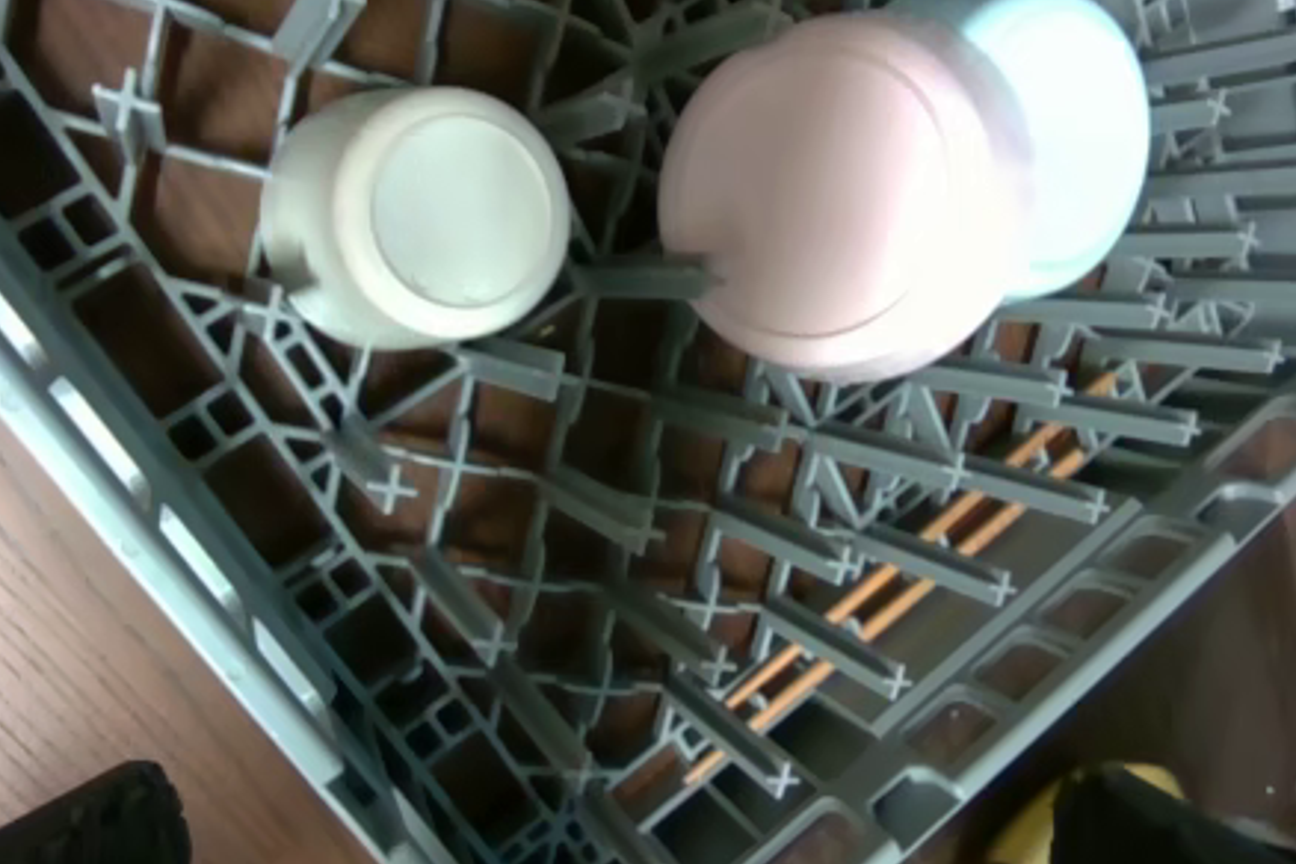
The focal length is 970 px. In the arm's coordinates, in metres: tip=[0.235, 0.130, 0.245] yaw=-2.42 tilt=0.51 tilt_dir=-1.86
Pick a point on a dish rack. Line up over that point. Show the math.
Dish rack: at (646, 608)
Spot straight below the gripper: (281, 449)
Offset right in the image ≈ 0.127 m
Offset up in the image ≈ -0.065 m
Image right, in the arm's axes = (cos(yaw), sin(yaw)) = (cos(-2.42), sin(-2.42)) = (-0.751, -0.661)
Image up, in the arm's axes = (-sin(yaw), cos(yaw)) = (0.661, -0.751)
Move = offset right × image right + offset up × image up = 0.127 × (-0.751, -0.661) + (-0.065) × (0.661, -0.751) = (-0.138, -0.035) m
New position = tip + move = (0.235, 0.130) + (-0.138, -0.035) = (0.097, 0.095) m
Length of the move = √((-0.138)² + (-0.035)²) = 0.142 m
Lined up to begin with (within 0.02 m)? 0.142 ≥ 0.02, so no
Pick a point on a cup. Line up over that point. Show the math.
Cup: at (415, 199)
Spot straight below the gripper: (281, 449)
Offset right in the image ≈ 0.022 m
Offset up in the image ≈ 0.073 m
Image right, in the arm's axes = (cos(yaw), sin(yaw)) = (cos(-2.42), sin(-2.42)) = (-0.751, -0.661)
Image up, in the arm's axes = (-sin(yaw), cos(yaw)) = (0.661, -0.751)
Move = offset right × image right + offset up × image up = 0.022 × (-0.751, -0.661) + 0.073 × (0.661, -0.751) = (0.032, -0.069) m
New position = tip + move = (0.235, 0.130) + (0.032, -0.069) = (0.267, 0.061) m
Length of the move = √(0.032² + (-0.069)²) = 0.076 m
Lined up to begin with (within 0.02 m)? 0.076 ≥ 0.02, so no
